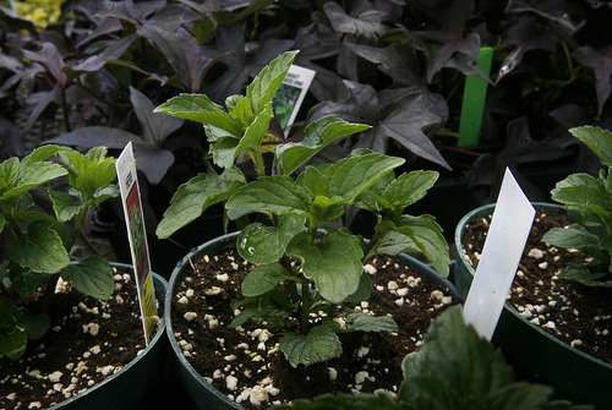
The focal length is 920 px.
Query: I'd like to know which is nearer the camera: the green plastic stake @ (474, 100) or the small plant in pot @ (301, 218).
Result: It looks like the small plant in pot is nearer.
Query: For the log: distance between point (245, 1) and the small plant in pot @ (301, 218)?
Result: Approximately 28.6 centimeters.
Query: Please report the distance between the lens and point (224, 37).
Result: 65.1 centimeters or so.
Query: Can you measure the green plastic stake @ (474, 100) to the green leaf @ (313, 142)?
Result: About 28.5 centimeters.
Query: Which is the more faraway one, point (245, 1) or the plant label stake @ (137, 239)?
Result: That would be point (245, 1).
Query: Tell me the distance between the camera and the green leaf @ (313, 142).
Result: Depth: 42.0 centimeters.
